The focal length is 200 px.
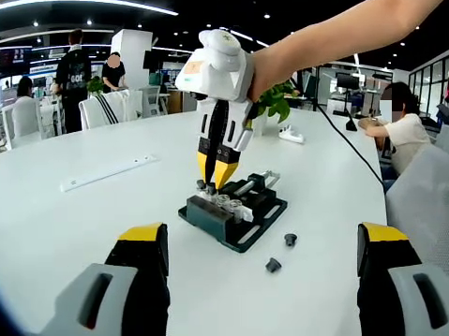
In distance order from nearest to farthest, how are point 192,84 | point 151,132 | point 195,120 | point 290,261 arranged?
point 192,84 < point 290,261 < point 151,132 < point 195,120

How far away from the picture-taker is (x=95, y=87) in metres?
2.48

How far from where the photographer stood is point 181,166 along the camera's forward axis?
20.69 inches

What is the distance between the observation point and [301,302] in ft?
0.57

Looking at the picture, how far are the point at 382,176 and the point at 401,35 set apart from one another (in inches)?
43.00

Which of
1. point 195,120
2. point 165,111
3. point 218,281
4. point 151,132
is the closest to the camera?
point 218,281

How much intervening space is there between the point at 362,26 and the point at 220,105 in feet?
0.75

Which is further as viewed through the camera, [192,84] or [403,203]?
[403,203]

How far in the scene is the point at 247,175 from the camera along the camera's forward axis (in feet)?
1.59

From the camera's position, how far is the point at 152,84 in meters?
3.55

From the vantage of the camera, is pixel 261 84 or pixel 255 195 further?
pixel 255 195

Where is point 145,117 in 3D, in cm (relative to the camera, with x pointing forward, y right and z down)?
(115.6, -50.7, -30.1)

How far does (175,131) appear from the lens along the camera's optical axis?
2.798 ft

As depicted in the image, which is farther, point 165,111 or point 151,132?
point 165,111

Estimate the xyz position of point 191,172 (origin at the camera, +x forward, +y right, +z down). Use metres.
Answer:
(0.491, -0.082, 0.013)

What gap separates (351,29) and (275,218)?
31.7 centimetres

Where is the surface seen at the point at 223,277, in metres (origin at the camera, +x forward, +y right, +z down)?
(0.220, -0.006, 0.137)

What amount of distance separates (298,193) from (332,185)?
0.328 feet

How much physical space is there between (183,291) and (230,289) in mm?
55

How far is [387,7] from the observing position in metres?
0.13

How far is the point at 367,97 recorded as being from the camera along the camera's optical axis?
145.20 inches

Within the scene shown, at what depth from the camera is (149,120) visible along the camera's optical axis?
1079 millimetres

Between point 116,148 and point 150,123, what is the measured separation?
41.5cm
